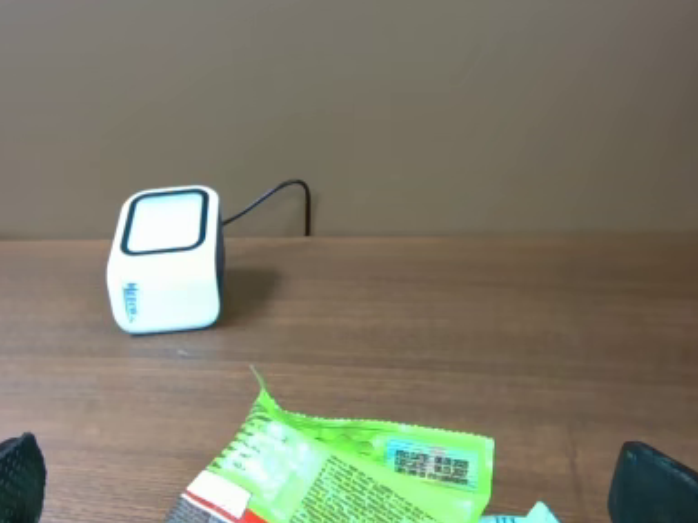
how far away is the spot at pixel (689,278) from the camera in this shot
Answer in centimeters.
51.6 centimeters
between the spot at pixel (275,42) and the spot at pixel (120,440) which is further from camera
the spot at pixel (275,42)
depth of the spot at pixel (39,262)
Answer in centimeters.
63.4 centimeters
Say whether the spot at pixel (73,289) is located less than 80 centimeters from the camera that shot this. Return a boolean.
true
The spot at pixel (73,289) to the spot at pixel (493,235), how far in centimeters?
42.8 centimeters
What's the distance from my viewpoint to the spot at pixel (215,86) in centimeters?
58.3 centimeters
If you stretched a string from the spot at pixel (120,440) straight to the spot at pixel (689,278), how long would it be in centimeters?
47.3 centimeters
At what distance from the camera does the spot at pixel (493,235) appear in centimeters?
62.0 centimeters
